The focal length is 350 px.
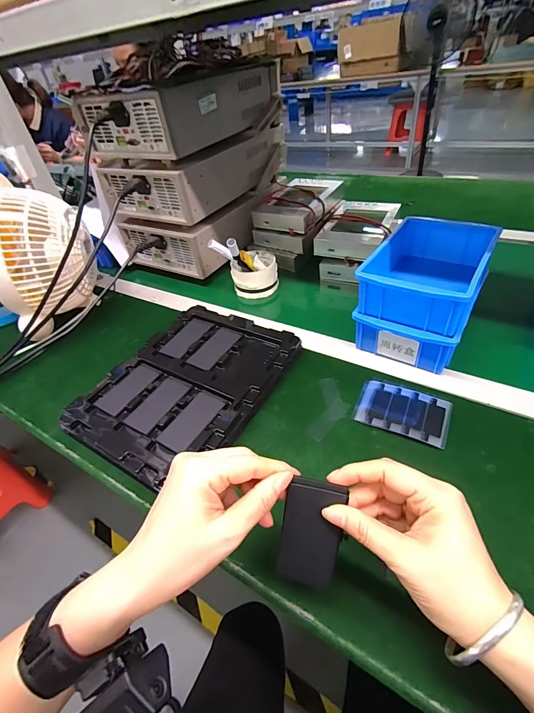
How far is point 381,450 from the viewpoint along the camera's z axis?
0.389 m

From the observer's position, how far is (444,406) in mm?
420

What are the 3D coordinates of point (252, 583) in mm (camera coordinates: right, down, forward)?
(-13, 204, 313)

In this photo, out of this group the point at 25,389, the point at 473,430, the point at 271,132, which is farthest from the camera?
the point at 271,132

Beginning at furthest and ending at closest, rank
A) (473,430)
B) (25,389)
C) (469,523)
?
(25,389), (473,430), (469,523)

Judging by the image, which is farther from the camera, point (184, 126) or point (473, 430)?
point (184, 126)

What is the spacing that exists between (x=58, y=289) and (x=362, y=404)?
0.513 m

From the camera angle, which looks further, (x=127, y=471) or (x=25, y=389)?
(x=25, y=389)

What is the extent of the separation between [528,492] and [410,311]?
8.81 inches

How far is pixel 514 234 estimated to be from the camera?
70.4 cm

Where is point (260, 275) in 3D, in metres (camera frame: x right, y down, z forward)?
(-0.011, -0.148, 0.633)

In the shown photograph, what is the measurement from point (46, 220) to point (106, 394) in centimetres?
32.6

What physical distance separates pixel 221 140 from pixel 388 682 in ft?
2.496

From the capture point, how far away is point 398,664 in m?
0.262

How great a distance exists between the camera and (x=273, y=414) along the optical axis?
1.469ft

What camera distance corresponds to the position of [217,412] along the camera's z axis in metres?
0.429

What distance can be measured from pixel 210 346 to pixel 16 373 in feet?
1.063

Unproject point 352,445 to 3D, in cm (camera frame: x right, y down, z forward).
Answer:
(9.9, 10.3, 40.1)

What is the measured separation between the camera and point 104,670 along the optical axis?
22.2 cm

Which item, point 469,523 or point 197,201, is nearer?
point 469,523

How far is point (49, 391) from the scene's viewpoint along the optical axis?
1.703 ft

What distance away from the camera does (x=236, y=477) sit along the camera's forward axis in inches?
9.37

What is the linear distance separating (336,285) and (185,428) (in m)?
0.413
